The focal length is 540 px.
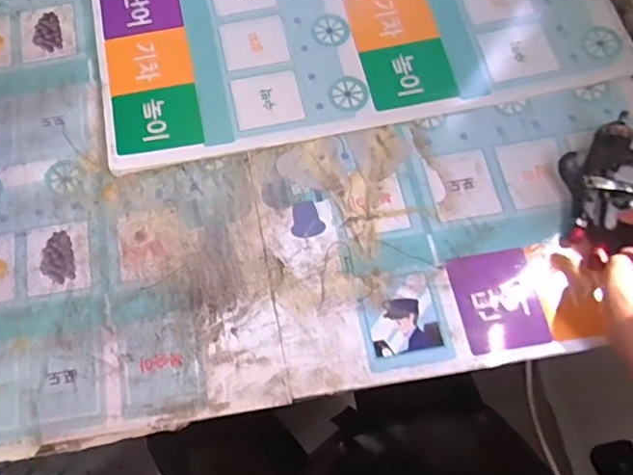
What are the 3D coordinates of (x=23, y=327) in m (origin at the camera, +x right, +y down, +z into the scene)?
(-0.261, 0.080, 0.455)

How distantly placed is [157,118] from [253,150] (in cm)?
10.1

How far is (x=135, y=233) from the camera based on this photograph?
0.491 meters

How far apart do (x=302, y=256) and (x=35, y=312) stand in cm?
24.5

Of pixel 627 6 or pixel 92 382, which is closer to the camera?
pixel 92 382

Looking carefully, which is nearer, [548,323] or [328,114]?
[548,323]

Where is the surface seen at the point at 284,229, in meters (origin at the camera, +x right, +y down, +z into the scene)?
(-0.031, -0.007, 0.503)

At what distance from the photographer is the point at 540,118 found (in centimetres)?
53.8

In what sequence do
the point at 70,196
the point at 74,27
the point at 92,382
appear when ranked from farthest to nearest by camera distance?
the point at 74,27 > the point at 70,196 > the point at 92,382

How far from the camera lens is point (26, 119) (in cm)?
52.0

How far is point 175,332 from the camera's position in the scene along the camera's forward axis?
465mm

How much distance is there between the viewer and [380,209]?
514 mm

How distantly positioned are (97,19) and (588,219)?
0.516 m

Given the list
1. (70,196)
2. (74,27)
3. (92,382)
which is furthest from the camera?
(74,27)

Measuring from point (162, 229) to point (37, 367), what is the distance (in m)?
0.162

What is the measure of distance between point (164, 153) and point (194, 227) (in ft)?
0.265

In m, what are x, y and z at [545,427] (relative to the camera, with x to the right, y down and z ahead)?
(0.421, 0.354, 1.073)

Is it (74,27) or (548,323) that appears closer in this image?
(548,323)

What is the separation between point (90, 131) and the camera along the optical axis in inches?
20.53

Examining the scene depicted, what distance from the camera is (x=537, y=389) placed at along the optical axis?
107.3 cm

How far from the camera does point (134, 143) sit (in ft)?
1.675

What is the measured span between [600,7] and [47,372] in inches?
24.07

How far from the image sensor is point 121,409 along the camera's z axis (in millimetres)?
440
